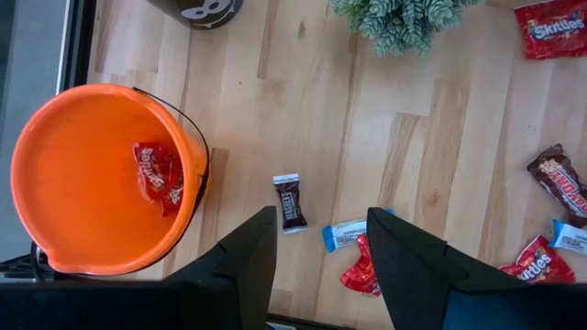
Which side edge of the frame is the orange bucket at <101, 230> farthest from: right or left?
right
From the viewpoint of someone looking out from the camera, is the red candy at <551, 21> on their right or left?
right
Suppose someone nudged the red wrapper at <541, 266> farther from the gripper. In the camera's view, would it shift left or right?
right
